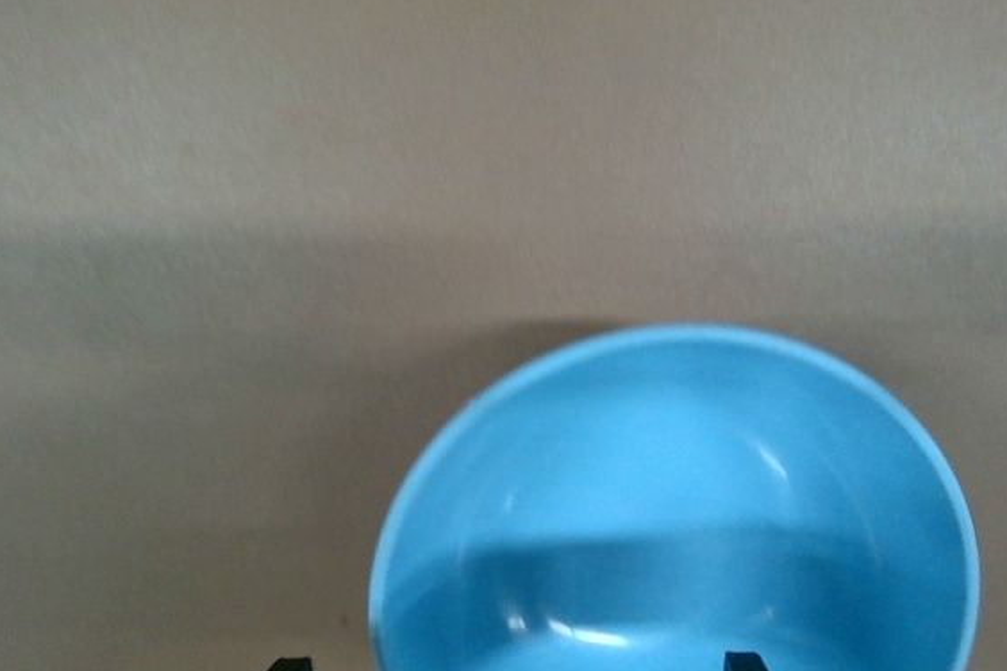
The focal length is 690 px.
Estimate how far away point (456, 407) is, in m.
0.196
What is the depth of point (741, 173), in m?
0.182
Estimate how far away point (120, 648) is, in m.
0.211
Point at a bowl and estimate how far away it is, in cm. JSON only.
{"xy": [677, 543], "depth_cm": 19.9}
